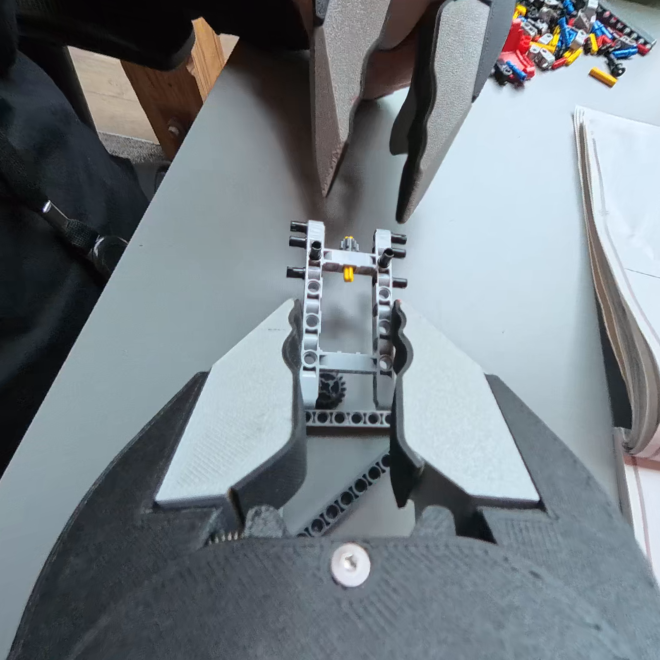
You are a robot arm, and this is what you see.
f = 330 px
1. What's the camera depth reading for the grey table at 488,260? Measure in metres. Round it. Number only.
0.20
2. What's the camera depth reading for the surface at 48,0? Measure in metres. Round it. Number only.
0.29
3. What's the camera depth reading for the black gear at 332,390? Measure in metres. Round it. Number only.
0.16
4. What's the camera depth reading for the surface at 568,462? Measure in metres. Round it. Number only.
0.07
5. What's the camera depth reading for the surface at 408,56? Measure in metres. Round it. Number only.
0.19
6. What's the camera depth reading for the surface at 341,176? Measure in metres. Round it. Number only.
0.22
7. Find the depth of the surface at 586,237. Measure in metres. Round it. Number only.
0.21
